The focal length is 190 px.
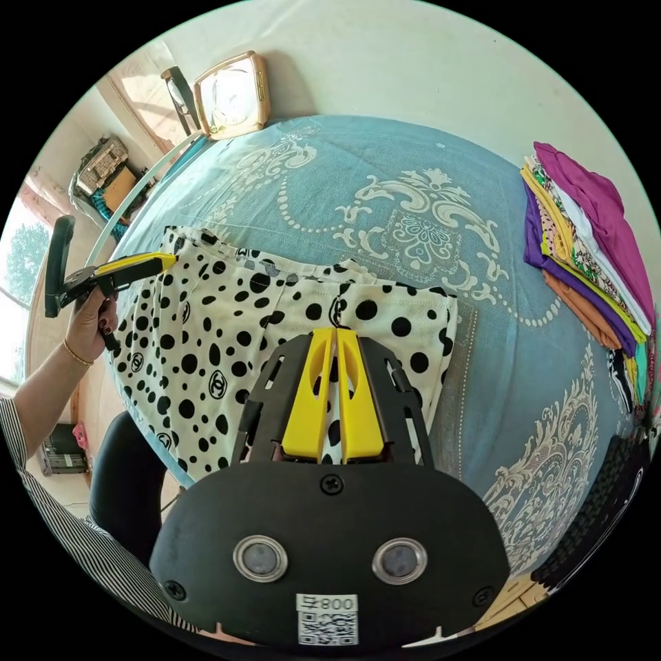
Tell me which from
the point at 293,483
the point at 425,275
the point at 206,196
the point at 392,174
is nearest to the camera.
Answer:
the point at 293,483

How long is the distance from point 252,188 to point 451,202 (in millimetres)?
384

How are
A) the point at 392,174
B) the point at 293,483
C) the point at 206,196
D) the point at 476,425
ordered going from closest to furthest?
the point at 293,483 < the point at 476,425 < the point at 392,174 < the point at 206,196

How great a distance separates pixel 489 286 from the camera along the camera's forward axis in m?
0.20

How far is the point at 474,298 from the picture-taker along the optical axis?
199 millimetres

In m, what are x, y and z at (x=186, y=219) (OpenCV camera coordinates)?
(-0.345, -0.283, 0.337)

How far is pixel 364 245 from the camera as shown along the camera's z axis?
240mm

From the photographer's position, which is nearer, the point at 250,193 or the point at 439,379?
the point at 439,379

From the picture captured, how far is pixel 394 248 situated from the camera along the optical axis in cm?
23.2

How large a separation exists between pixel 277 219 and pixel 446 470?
1.365ft

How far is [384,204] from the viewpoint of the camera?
25.2 centimetres

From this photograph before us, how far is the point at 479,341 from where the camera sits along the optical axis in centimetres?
18.6

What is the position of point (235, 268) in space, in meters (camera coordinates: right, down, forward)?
(-0.136, -0.099, 0.250)

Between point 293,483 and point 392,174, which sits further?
point 392,174

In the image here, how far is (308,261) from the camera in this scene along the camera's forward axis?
248 mm

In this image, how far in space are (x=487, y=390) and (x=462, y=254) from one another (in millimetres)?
181

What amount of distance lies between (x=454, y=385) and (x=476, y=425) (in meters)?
0.06

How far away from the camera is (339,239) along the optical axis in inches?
9.79

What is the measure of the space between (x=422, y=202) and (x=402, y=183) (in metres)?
0.06

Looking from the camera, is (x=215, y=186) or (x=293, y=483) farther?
(x=215, y=186)

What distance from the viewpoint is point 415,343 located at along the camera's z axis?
0.18m

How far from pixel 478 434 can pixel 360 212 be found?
0.33 meters

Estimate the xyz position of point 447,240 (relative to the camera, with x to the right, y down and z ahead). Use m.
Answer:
(0.168, -0.137, 0.224)
